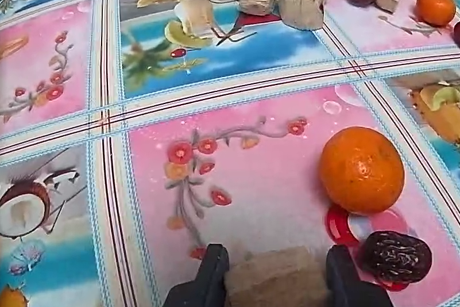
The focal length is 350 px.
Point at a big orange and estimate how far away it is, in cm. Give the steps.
Pixel: (362, 169)
Opposite edges: (346, 128), (375, 214)
Apparent size = √((375 − 346)² + (214 − 128)²) = 91 px
Actual size ≈ 3.5 cm
Distance = focal length × actual size / apparent size = 350 × 3.5 / 91 = 13.5 cm
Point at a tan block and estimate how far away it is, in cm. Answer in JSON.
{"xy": [276, 285], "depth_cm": 10.7}
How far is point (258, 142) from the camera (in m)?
0.17
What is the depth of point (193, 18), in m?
0.22
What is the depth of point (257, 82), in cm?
19.0
